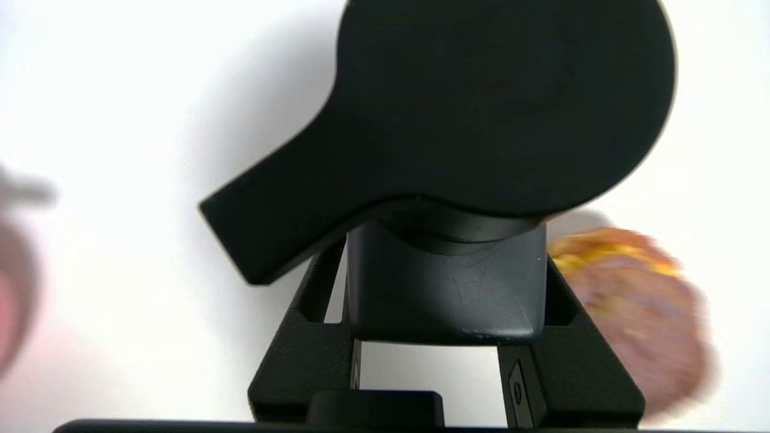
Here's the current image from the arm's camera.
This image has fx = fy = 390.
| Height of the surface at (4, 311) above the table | 2.3 cm |
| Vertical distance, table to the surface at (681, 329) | 5.9 cm |
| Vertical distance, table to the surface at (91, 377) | 0.0 cm |
